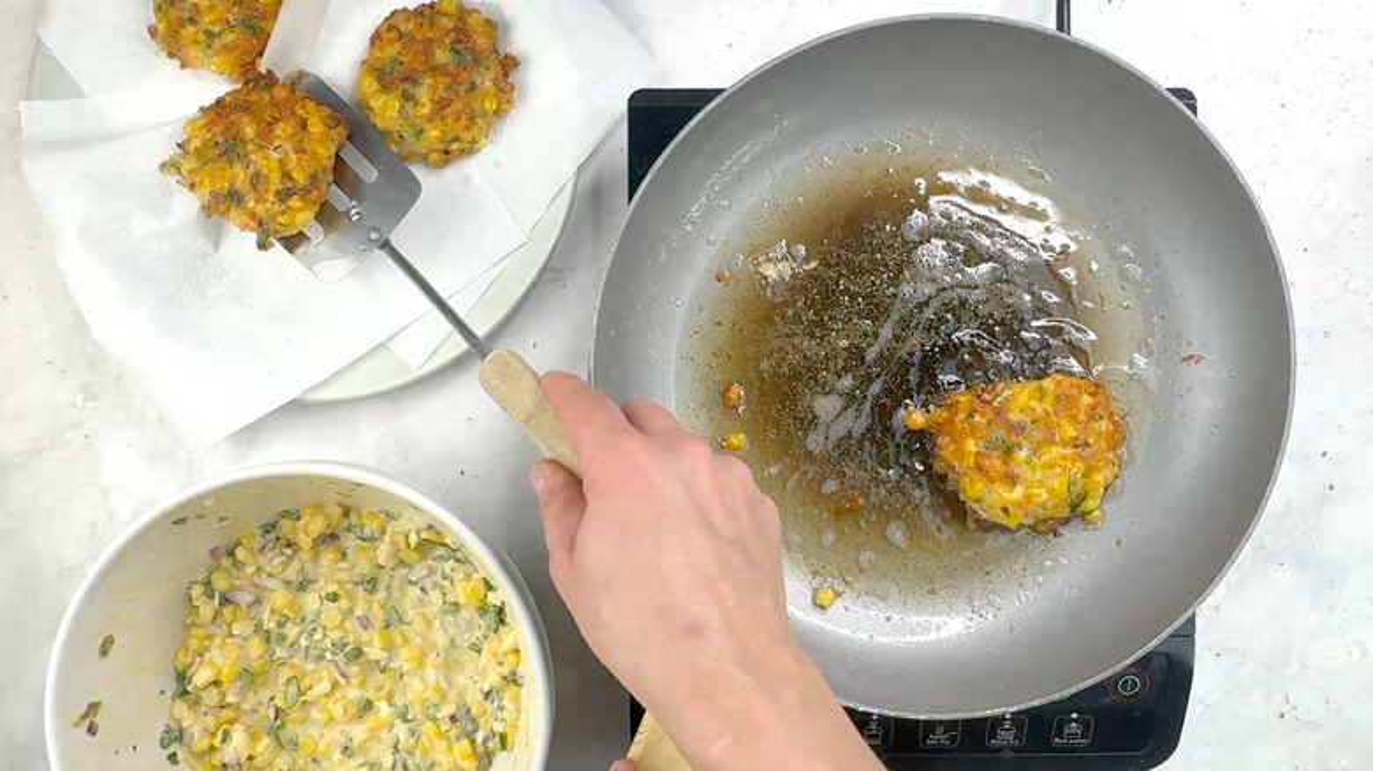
How wide does the frying pan at [1183, 312] measure? Tell me briefly. That'd be about 30.9 centimeters.
From the image, estimate how long the cooked corn fritter at [1028, 449] really is. Tell me briefly. It's 9.3 centimeters long.
From the camera, how far is the wooden spatula handle at [553, 446]? Tell me briefly. Estimated at 58.4 centimeters.
10 centimeters wide hole, the metal spatula at [370, 231] pass or not
Reply YES or NO. YES
How far is it from the metal spatula at [370, 231] over to the wooden spatula handle at [553, 446]? Tell me briefly. Approximately 17.6 centimeters.
Depth of the white plate at [382, 358] from the viewer? Tell me briefly. It's 72.3 centimeters away.
how long the white plate at [382, 358] is? Tell me briefly. About 23.5 centimeters.
